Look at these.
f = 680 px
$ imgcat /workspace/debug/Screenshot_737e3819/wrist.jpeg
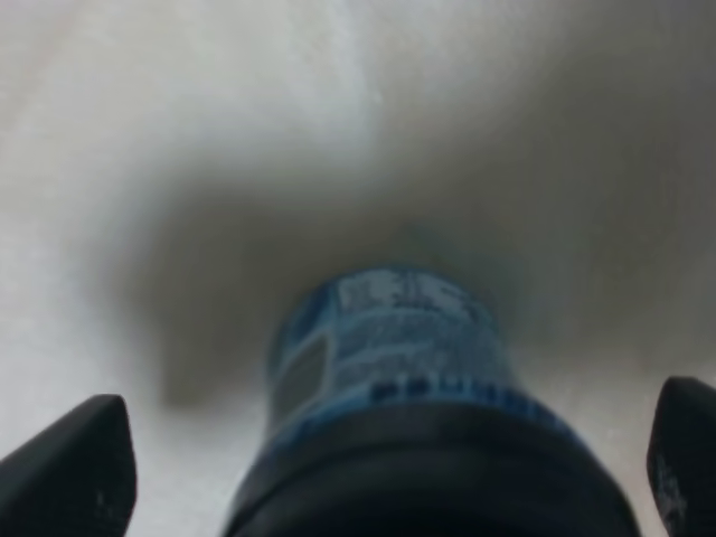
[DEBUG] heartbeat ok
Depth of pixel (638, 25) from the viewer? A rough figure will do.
128mm
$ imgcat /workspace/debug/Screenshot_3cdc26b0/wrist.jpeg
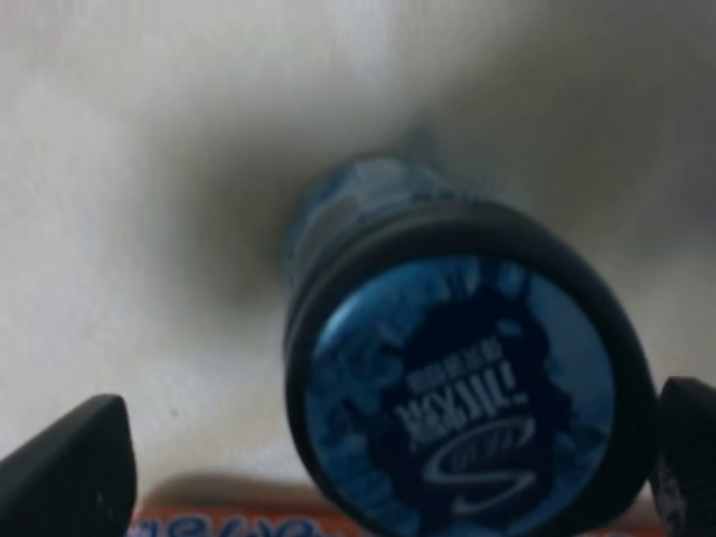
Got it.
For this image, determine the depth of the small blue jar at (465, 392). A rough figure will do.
87mm
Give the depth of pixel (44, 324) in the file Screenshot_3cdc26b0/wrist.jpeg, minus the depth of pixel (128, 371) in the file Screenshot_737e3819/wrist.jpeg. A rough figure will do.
22mm
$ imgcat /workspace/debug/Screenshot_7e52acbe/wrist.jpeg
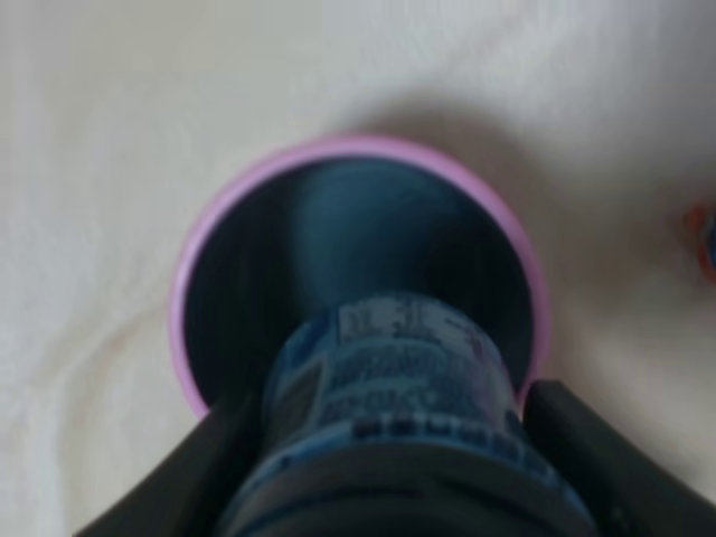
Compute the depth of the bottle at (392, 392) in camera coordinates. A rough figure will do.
94mm
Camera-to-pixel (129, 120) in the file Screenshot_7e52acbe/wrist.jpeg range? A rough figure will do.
200mm
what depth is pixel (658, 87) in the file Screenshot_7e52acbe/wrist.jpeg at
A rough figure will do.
194mm
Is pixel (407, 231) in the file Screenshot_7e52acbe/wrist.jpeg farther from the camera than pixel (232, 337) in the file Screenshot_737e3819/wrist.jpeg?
yes
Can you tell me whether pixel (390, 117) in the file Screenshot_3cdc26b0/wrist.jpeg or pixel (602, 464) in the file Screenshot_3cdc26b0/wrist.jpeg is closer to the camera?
pixel (602, 464) in the file Screenshot_3cdc26b0/wrist.jpeg
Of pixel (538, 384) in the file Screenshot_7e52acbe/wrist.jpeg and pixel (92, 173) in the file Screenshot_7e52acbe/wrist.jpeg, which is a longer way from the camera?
pixel (92, 173) in the file Screenshot_7e52acbe/wrist.jpeg
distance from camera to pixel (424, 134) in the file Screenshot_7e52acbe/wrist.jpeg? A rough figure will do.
198mm
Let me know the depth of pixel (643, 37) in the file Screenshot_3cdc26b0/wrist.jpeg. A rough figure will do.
159mm
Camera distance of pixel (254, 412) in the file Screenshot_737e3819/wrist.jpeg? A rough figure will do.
141mm
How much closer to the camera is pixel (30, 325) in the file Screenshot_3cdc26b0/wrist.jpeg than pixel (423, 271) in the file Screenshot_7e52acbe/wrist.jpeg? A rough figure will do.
42mm
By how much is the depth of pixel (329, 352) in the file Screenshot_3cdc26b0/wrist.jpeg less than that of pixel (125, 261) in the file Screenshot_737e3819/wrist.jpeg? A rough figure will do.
45mm
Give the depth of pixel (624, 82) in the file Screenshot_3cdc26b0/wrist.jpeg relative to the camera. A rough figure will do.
162mm
